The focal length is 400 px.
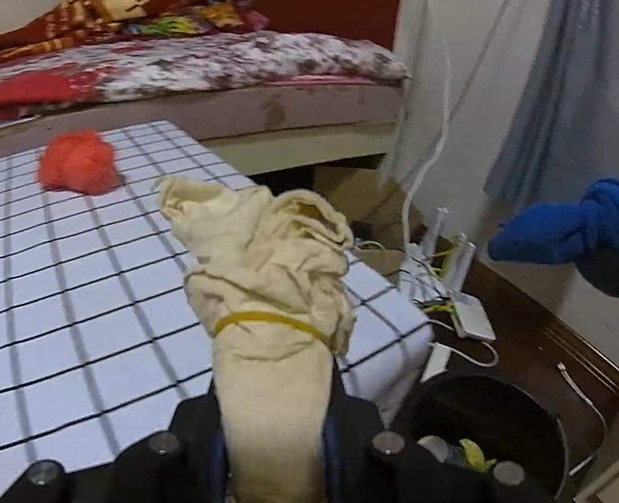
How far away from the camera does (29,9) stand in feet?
4.198

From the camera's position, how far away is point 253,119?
2.542ft

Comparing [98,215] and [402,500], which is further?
[98,215]

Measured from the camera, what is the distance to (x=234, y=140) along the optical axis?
77.5cm

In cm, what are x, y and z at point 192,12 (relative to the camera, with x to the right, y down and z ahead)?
(-39.8, -86.0, 121.4)

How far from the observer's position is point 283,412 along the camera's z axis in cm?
9.1

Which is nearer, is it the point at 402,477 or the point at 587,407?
the point at 402,477

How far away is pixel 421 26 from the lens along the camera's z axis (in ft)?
3.123

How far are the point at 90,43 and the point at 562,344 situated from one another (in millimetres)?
1680

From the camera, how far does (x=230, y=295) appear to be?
10.6 centimetres

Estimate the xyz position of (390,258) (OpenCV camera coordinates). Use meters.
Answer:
(0.196, 0.016, 0.962)

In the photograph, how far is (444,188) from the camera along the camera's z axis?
42.30 inches

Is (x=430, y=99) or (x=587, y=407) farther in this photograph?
(x=430, y=99)

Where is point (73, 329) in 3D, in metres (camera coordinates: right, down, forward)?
(-0.150, 0.050, 0.222)

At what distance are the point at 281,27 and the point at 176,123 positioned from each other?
870 mm

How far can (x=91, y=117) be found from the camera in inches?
21.93

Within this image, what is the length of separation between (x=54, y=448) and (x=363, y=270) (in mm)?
241

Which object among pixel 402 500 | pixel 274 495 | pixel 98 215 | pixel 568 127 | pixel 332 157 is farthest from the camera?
pixel 332 157

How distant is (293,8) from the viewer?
1.229 metres

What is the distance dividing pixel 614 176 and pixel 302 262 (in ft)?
2.380

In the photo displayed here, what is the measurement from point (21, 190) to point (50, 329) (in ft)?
0.825

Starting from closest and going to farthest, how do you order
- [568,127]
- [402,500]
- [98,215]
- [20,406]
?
[402,500] < [20,406] < [98,215] < [568,127]

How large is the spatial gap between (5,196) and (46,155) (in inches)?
2.79
